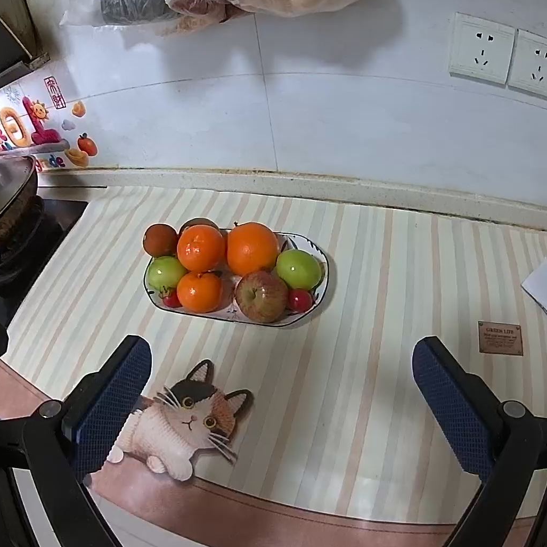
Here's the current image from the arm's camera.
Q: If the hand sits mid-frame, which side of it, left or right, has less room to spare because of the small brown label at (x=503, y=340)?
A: right
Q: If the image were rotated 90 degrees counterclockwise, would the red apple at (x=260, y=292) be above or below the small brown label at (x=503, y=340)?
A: below
